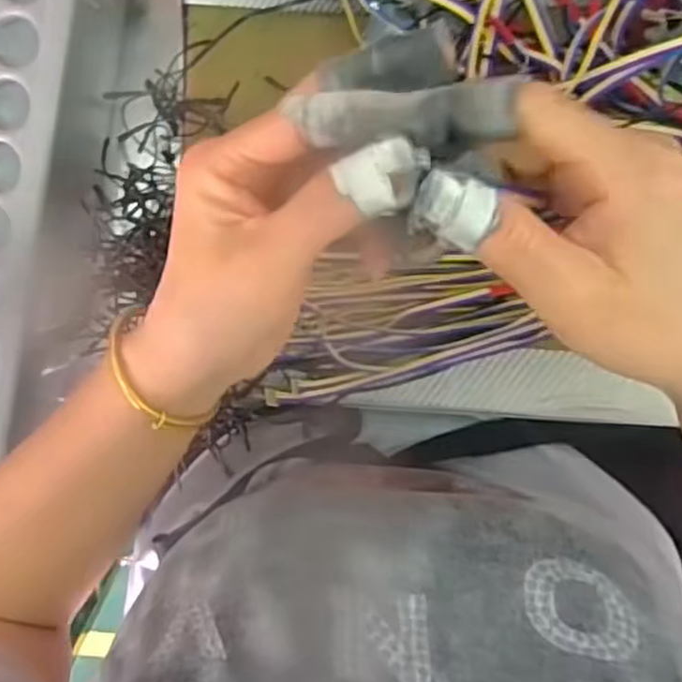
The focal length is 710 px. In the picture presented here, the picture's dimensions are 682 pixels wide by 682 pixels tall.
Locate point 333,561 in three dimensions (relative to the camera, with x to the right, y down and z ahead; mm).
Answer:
(-5, 74, 257)

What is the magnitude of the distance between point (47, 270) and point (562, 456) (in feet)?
1.070

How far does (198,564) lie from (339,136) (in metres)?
0.159

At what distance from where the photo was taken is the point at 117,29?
1.446 ft

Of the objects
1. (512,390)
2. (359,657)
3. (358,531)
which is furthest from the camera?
(512,390)

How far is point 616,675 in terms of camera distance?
236 millimetres

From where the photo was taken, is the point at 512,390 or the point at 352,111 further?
the point at 512,390

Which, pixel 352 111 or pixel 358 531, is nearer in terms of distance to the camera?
pixel 352 111

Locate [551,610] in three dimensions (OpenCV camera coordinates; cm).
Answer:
(6.1, 8.1, 24.8)

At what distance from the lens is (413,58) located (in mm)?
230

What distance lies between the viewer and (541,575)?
10.05 inches

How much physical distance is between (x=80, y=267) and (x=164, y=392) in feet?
0.619

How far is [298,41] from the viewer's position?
1.342ft

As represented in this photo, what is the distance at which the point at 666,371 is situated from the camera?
0.781ft

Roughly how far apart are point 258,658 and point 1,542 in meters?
0.132

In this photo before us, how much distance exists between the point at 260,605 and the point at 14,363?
0.223 meters

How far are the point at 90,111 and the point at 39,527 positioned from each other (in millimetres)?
254

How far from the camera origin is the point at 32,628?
0.988 feet

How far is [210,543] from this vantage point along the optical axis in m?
0.269

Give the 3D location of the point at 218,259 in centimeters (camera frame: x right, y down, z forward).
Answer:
(-4.0, -2.7, 22.4)

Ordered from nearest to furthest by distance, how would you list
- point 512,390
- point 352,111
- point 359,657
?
point 352,111 < point 359,657 < point 512,390

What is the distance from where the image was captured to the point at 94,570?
30.6cm
